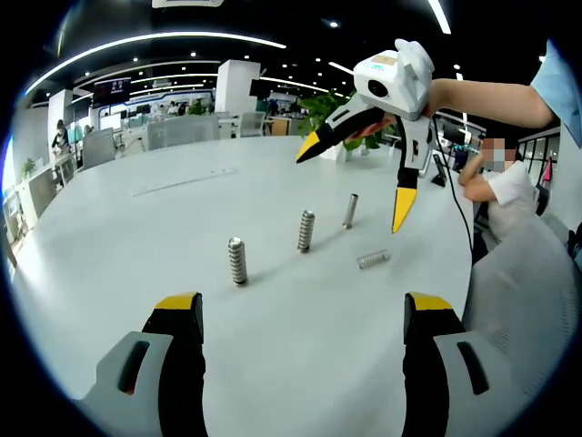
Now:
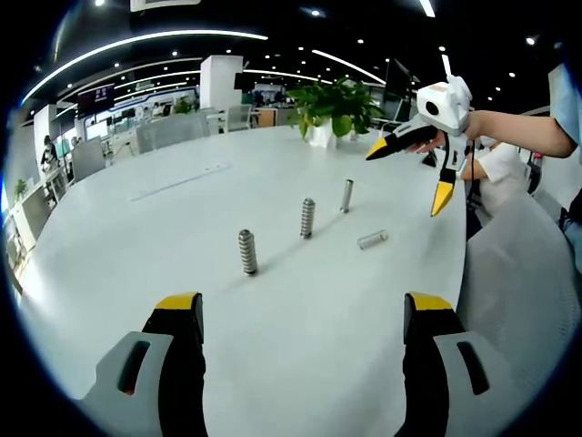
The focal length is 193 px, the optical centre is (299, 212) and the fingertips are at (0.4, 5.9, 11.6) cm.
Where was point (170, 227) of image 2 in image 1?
[167, 226]
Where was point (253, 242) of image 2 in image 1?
[243, 251]
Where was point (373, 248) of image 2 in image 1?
[373, 267]
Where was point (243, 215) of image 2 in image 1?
[242, 222]
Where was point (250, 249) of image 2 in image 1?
[240, 259]
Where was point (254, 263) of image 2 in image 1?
[243, 273]
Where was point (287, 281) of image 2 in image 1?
[278, 296]
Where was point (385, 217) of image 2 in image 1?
[387, 236]
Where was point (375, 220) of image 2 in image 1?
[377, 239]
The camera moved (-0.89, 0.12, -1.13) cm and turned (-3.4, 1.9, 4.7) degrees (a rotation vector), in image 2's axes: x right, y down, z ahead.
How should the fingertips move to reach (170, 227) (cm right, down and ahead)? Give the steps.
Match in image 1: (167, 226)
Lens distortion: too large to triangulate
Depth by eye ~ 26.8 cm
Right of the camera ~ -21.3 cm
Down from the camera ~ 2.4 cm
Offset = (right, down, depth) - fingertips = (-21.3, 2.4, 26.8) - (0.4, 5.9, 11.6) = (-21.7, -3.5, 15.2) cm
Between the fingers? no
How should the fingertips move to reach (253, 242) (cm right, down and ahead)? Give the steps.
Match in image 1: (243, 251)
Lens distortion: small
Corrected for the turn = (243, 251) rotated by (3.4, -1.9, -4.7) degrees = (240, 244)
Shift in x = 240 - 253 = -13 px
Pixels from centre = 240 - 299 = -59 px
Depth = (focal length * move right - pixels from centre * move ahead) / shift = (193 * (-0.89) - (-59) * (-1.13)) / (-13) = (-171.77 - 66.67) / (-13) = -238.44 / (-13) = 18.3 cm
Right of the camera = (x - centre x) * depth / focal length = (253 - 299) * 18.3 / 193 = -4.4 cm
Down from the camera = (y - centre y) * depth / focal length = (242 - 212) * 18.3 / 193 = 2.8 cm
Offset = (right, down, depth) - fingertips = (-4.4, 2.8, 18.3) - (0.4, 5.9, 11.6) = (-4.8, -3.1, 6.7) cm
Between the fingers? no
